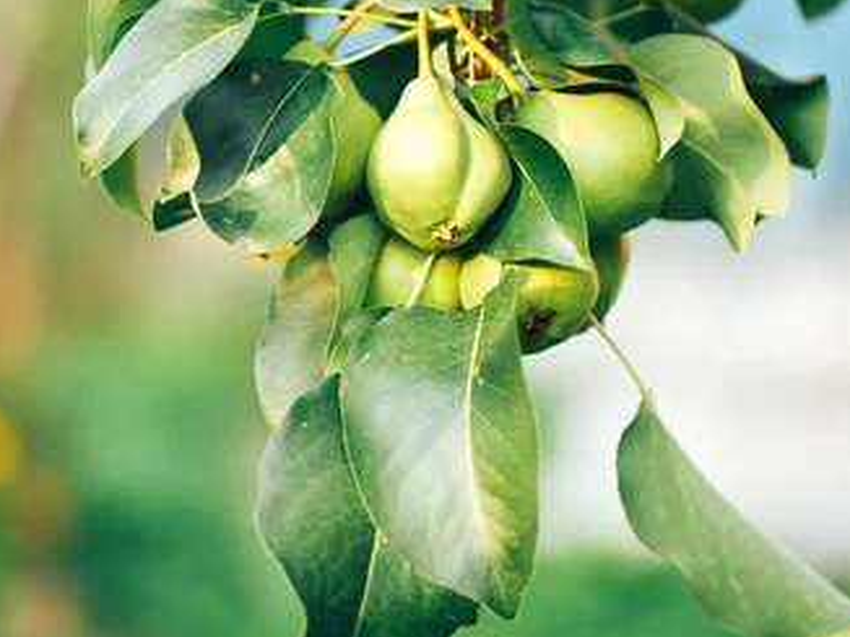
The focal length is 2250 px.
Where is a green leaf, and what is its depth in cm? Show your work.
Position in the image: (448, 445)
Endpoints: (419, 308), (495, 612)
Size in pixels = √((495 − 419)² + (612 − 308)²) = 313 px
True size ≈ 7.4 cm
Distance = focal length × true size / size in pixels = 2250 × 7.4 / 313 = 53.2 cm
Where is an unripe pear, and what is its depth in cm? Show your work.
Position in the image: (347, 131)
Endpoints: (321, 45), (354, 198)
Size in pixels = √((354 − 321)² + (198 − 45)²) = 157 px
True size ≈ 4.1 cm
Distance = focal length × true size / size in pixels = 2250 × 4.1 / 157 = 58.8 cm
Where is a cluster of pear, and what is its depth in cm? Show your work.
Position in the image: (474, 183)
Endpoints: (334, 180), (658, 209)
Size in pixels = √((658 − 334)² + (209 − 180)²) = 325 px
True size ≈ 8.3 cm
Distance = focal length × true size / size in pixels = 2250 × 8.3 / 325 = 57.5 cm
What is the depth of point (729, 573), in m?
0.577
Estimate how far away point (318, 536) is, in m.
0.556
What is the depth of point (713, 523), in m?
0.588
